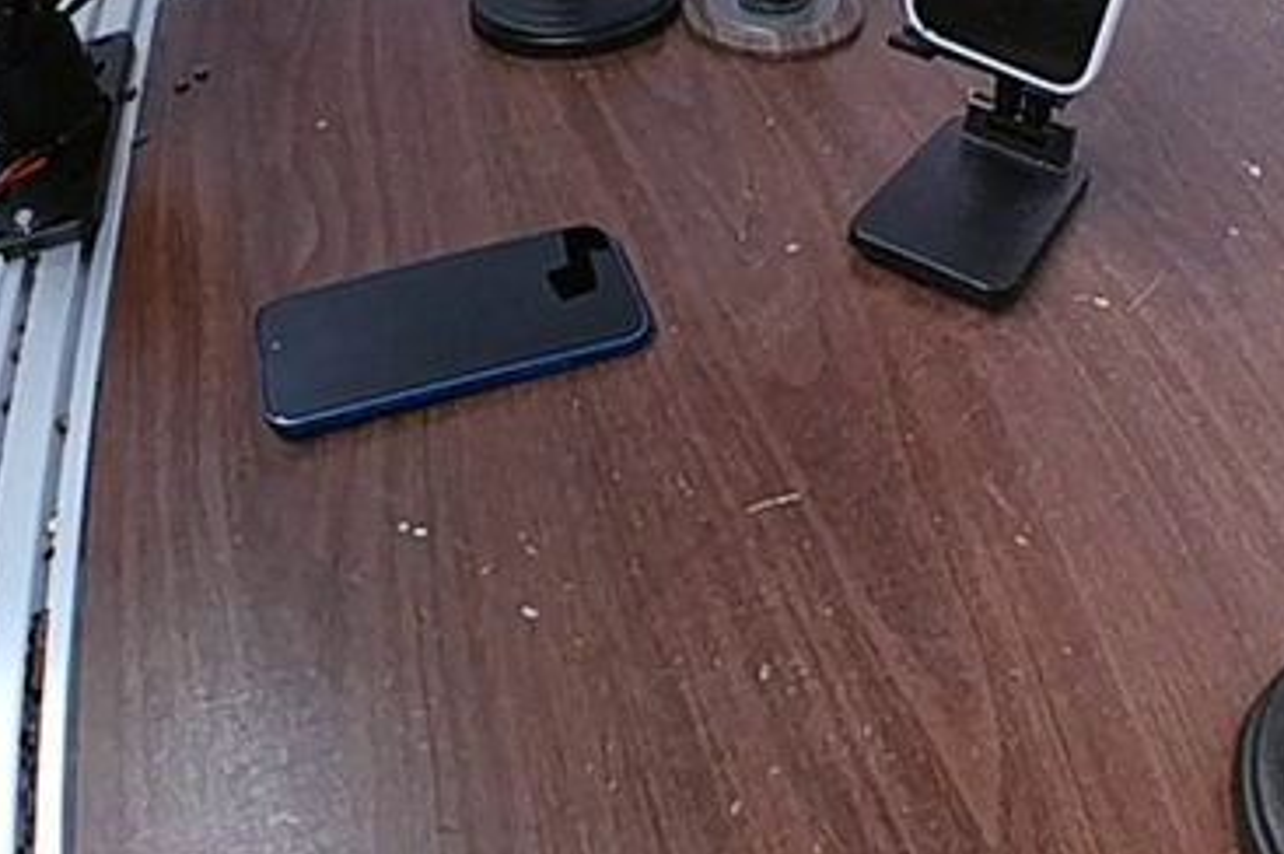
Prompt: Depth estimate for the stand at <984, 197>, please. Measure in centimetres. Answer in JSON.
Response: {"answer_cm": 45.7}

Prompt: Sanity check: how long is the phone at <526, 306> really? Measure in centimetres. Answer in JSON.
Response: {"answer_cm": 14.8}

